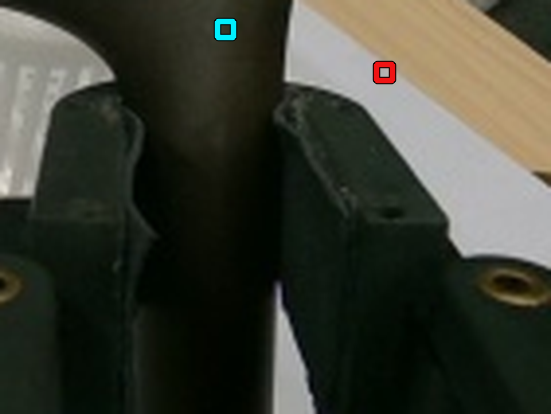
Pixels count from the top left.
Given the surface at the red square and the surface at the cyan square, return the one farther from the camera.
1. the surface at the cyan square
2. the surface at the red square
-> 2. the surface at the red square
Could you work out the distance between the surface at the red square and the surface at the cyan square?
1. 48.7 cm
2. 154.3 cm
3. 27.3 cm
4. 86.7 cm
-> 3. 27.3 cm
